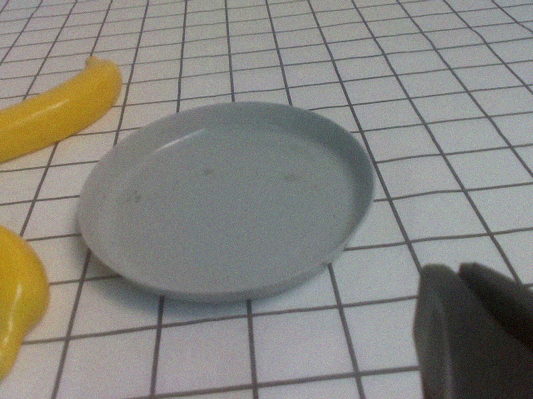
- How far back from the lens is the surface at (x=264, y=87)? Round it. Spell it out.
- seventeen inches
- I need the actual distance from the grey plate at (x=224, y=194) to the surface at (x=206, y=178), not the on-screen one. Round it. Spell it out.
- one inch
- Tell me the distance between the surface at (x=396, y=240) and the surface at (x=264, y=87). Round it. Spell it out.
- eight inches
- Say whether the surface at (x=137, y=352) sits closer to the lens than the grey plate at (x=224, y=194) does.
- yep
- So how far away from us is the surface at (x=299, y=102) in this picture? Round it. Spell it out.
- sixteen inches
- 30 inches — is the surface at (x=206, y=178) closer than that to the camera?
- yep
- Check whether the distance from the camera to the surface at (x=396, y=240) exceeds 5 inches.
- yep
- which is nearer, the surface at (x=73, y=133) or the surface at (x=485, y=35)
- the surface at (x=73, y=133)
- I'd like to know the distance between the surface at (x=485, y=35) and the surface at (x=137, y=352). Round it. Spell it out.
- seventeen inches
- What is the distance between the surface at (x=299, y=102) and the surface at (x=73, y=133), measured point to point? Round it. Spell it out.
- seven inches
